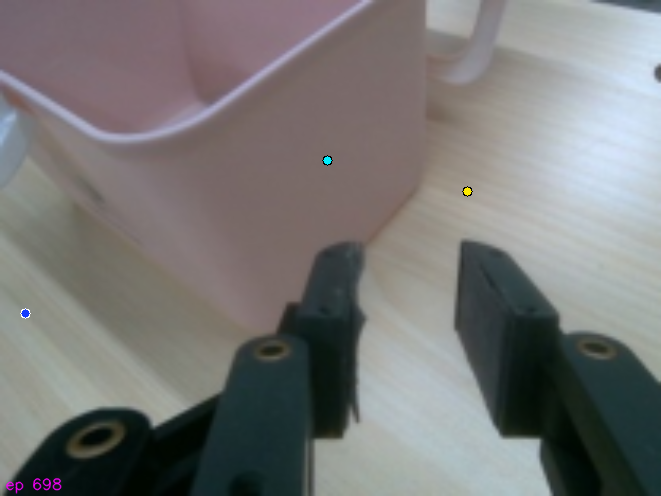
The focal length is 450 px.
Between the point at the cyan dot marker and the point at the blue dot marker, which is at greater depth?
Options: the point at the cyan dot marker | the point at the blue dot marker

the point at the blue dot marker

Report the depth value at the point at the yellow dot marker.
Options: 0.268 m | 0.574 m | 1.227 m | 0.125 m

0.268 m

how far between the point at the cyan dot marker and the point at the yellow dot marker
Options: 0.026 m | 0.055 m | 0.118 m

0.118 m

